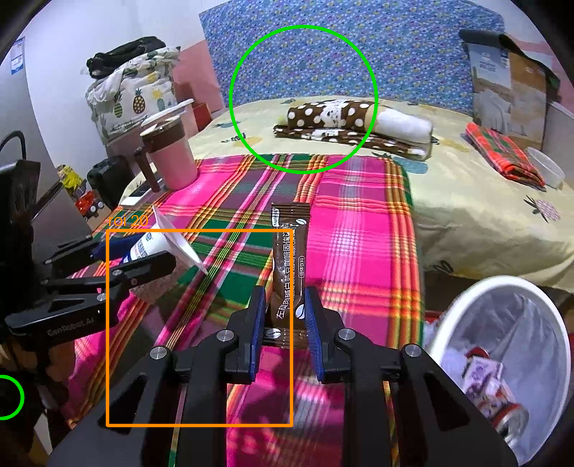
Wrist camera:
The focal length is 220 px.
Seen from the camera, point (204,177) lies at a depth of 16.4 inches.
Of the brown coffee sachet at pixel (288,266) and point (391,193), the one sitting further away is point (391,193).
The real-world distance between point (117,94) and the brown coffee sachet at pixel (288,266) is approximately 47.8 inches.
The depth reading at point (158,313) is 8.0 inches.
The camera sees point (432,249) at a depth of 16.2 inches.
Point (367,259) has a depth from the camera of 8.3 inches.
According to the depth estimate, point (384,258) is 8.1 inches from the camera.
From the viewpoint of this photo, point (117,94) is 26.9 inches away.
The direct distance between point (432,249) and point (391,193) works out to 9.5 inches.
